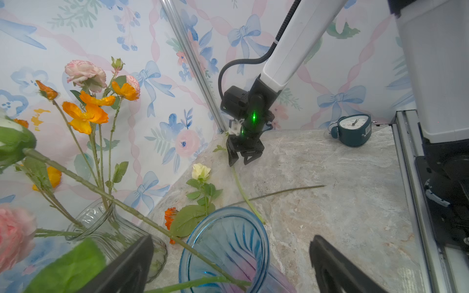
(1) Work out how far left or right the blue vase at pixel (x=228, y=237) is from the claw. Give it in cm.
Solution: Should be 0.3 centimeters to the left.
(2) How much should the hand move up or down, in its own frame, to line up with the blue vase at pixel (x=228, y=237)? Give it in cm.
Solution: Move the gripper 10.1 centimeters down.
